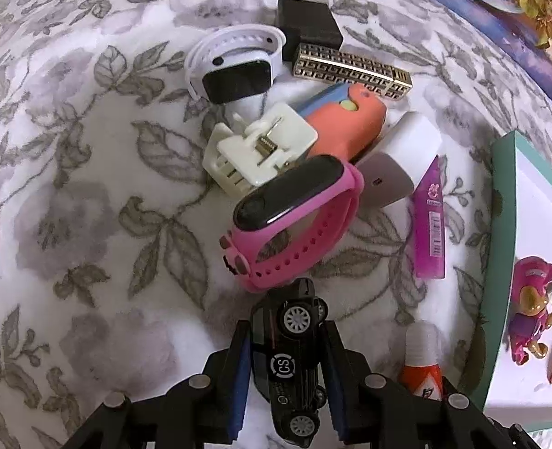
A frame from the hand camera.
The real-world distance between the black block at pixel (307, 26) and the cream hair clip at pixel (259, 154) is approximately 4.2 inches.
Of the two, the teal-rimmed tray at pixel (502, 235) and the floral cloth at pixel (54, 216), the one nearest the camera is the floral cloth.
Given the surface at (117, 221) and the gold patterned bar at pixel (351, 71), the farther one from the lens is the gold patterned bar at pixel (351, 71).
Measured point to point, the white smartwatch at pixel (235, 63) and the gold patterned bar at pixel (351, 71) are 2.9 inches apart.
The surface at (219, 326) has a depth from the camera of 4.8 inches.
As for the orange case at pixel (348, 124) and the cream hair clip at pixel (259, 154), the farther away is the orange case.
